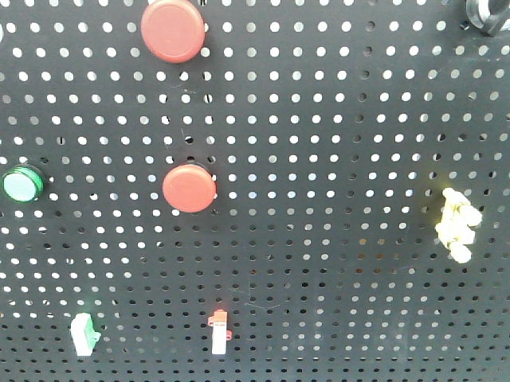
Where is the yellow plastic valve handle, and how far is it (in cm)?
(455, 231), 30.0 cm
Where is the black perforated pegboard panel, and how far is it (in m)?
(331, 135), 0.294 m
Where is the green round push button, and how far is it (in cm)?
(20, 184), 29.5 cm
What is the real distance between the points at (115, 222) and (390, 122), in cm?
23.3
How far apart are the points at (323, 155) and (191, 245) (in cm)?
13.5
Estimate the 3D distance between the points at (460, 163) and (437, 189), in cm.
2.6
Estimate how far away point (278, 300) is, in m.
0.367
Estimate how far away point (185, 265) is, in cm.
34.6
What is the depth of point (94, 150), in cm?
29.8
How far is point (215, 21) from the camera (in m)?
0.260
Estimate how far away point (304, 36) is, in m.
0.264
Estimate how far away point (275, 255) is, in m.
0.343
